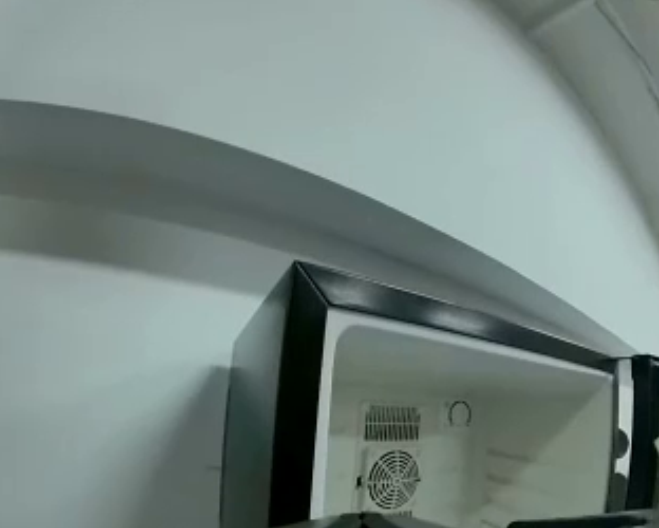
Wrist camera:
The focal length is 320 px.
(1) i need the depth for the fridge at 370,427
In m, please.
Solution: 0.352 metres
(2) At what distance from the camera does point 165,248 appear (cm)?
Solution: 47.3 centimetres
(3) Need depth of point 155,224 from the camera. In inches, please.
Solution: 18.8 inches
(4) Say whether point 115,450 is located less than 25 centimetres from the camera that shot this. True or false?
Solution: false
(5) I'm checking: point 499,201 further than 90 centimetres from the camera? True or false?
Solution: false
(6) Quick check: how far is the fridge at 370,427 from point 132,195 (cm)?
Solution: 49.1 centimetres
